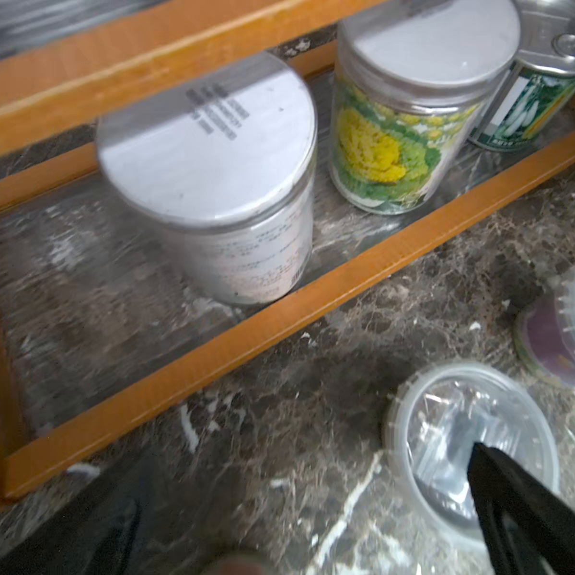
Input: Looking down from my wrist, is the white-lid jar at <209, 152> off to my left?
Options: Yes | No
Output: Yes
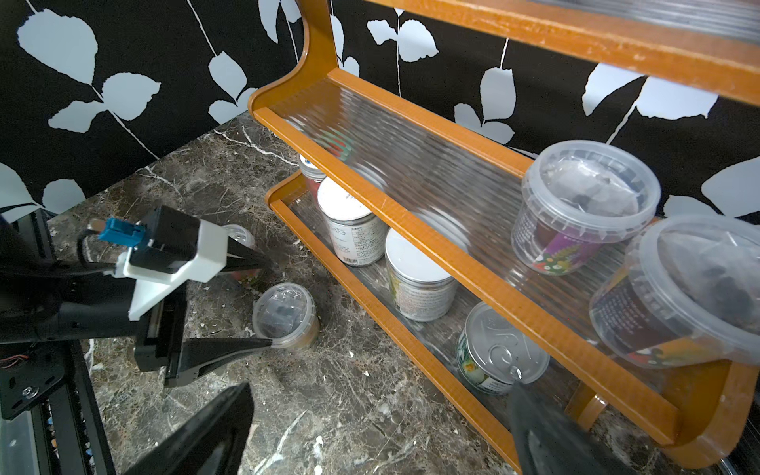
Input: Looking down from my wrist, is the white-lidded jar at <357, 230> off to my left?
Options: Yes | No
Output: Yes
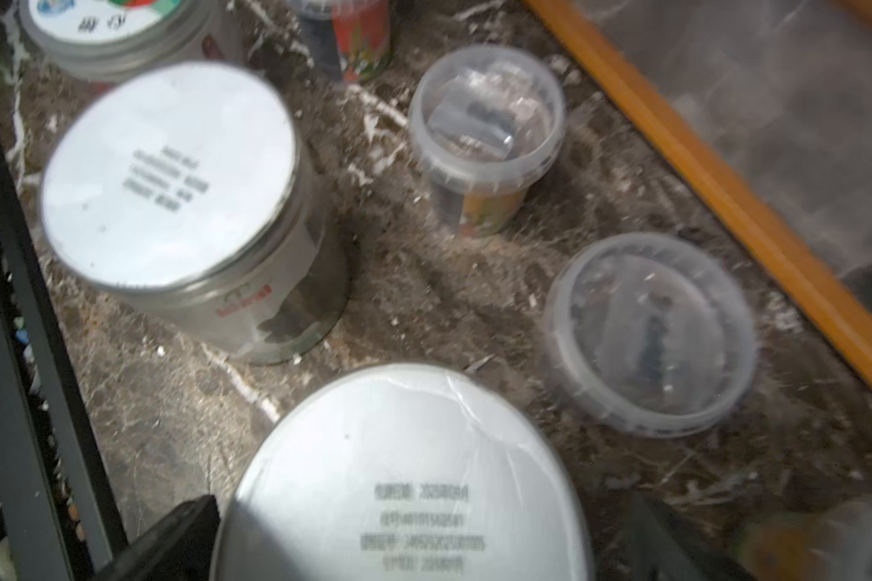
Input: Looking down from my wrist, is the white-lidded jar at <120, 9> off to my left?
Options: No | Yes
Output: Yes
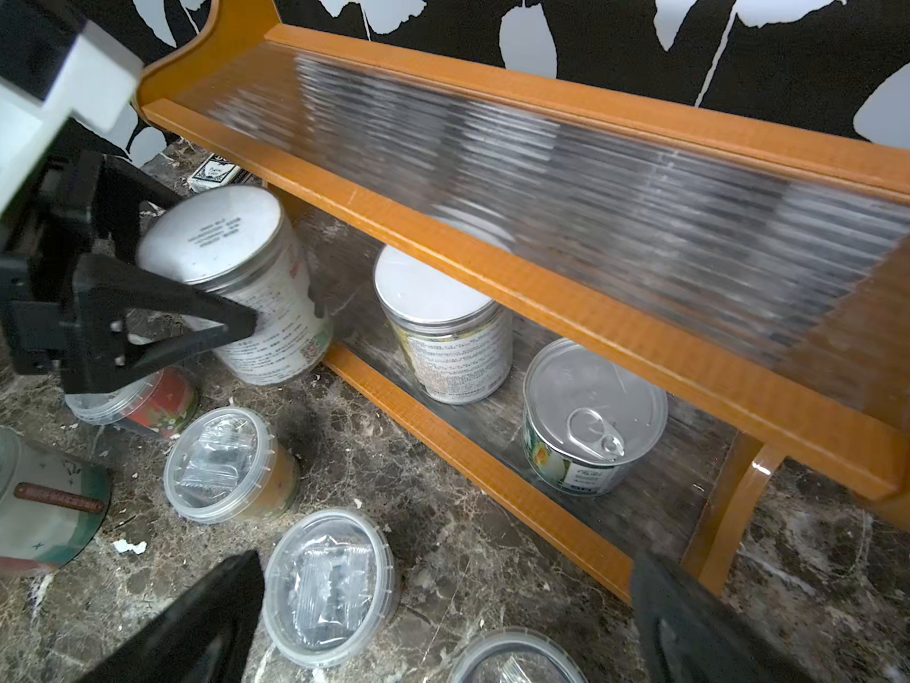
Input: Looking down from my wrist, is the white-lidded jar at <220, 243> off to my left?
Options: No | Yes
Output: Yes
